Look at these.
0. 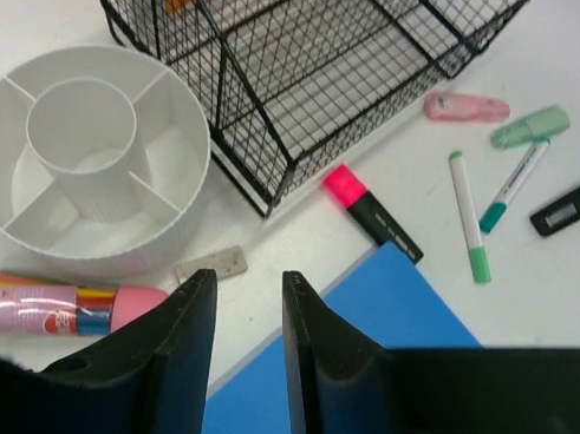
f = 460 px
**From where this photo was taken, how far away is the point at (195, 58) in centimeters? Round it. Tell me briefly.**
42cm.

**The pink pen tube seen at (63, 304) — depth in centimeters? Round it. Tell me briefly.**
Roughly 30cm from the viewpoint.

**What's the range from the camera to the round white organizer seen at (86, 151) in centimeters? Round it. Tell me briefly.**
Somewhere near 30cm.

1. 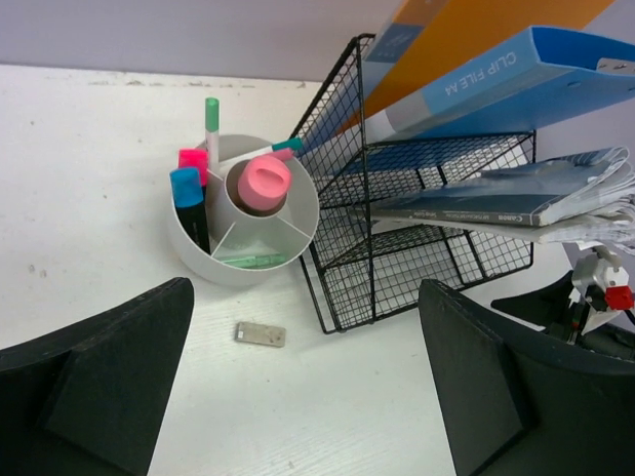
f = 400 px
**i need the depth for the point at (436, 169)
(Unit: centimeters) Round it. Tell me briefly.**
Around 64cm.

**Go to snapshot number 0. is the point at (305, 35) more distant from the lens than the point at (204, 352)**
Yep

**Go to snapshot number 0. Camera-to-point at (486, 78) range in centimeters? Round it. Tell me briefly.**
Around 48cm.

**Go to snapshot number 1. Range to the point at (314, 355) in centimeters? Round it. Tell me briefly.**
Roughly 47cm.

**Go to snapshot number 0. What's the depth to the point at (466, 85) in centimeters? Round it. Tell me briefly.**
Somewhere near 47cm.

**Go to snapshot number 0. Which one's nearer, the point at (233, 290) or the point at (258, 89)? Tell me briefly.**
The point at (233, 290), I think.

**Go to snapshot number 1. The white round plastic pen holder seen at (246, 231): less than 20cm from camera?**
Nope

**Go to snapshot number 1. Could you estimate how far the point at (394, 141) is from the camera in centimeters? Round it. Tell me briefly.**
36cm or so.

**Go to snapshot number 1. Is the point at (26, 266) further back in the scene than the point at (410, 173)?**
Nope

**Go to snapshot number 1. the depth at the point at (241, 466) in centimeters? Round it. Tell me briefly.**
Roughly 40cm from the viewpoint.

